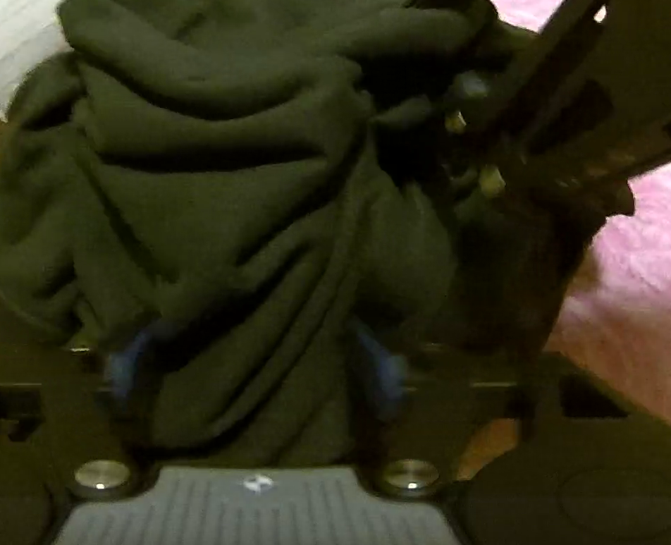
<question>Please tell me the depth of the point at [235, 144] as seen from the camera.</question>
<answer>Depth: 130 mm.</answer>
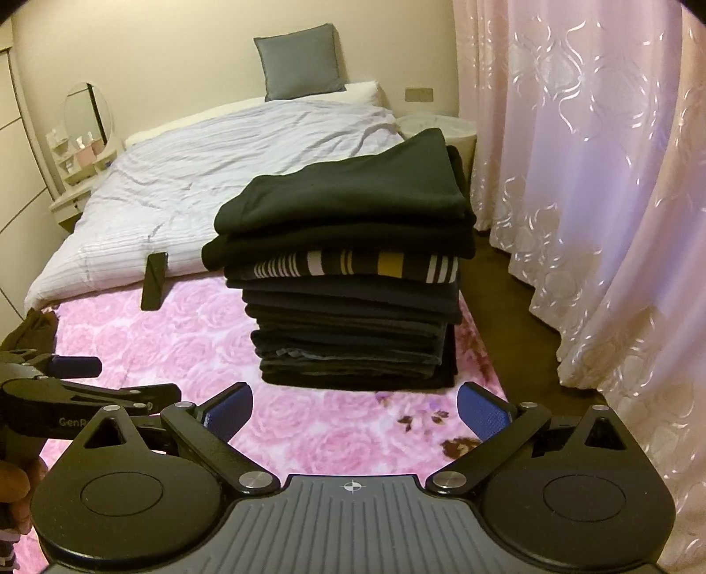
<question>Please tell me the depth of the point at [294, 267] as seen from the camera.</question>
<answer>Depth: 405 mm.</answer>
